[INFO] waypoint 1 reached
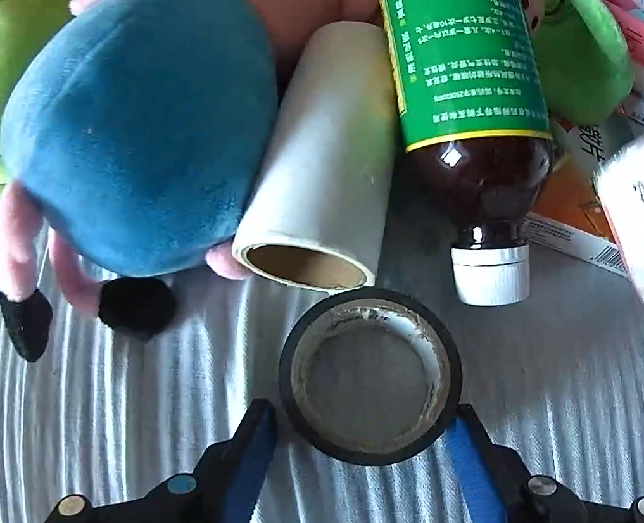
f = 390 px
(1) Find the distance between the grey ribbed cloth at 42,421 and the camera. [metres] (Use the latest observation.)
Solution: 0.14
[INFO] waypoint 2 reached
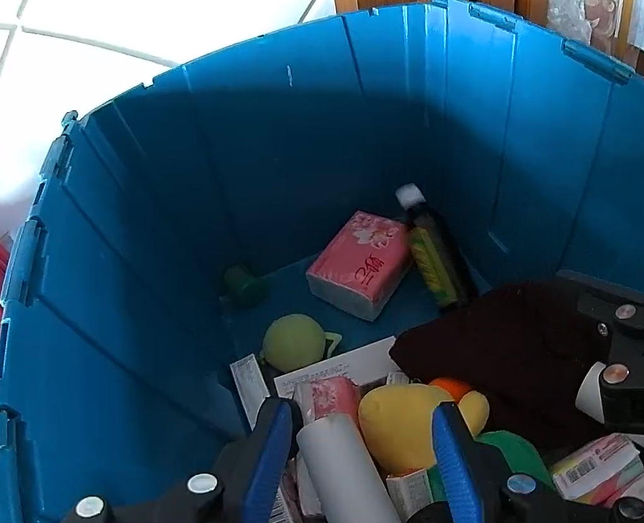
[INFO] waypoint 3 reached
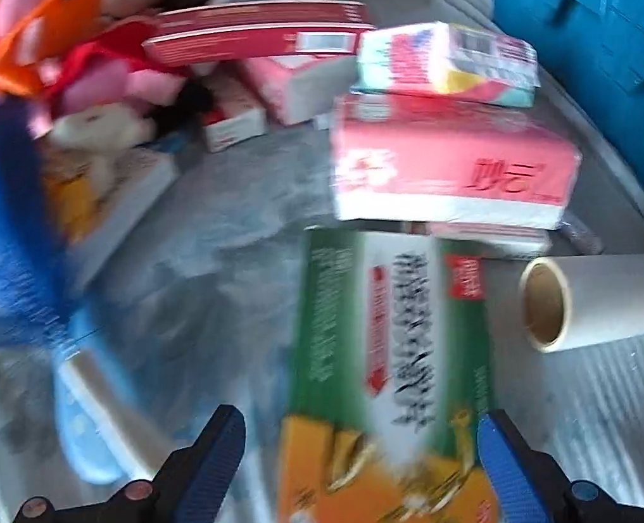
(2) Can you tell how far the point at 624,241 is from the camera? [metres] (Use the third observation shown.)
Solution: 0.20
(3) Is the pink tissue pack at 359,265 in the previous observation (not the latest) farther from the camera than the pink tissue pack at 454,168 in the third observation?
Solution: yes
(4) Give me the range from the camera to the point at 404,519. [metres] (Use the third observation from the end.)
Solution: 0.11
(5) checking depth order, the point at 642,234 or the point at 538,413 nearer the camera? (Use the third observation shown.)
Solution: point at 538,413
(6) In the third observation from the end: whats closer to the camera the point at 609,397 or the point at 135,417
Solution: point at 609,397
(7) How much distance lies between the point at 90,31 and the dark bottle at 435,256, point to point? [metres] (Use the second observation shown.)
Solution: 0.53
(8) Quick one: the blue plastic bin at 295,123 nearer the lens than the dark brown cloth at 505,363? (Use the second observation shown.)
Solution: no
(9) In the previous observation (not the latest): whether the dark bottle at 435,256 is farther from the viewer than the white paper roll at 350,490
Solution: yes
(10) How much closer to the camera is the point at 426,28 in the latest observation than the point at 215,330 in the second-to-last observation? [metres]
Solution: 0.25
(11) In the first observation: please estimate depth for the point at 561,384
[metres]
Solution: 0.12
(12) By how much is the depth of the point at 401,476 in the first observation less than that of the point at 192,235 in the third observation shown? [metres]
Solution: 0.10
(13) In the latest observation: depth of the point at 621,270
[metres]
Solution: 0.15
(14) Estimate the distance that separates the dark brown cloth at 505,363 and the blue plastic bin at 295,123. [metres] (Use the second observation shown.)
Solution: 0.31
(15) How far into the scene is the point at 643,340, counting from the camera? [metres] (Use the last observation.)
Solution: 0.17
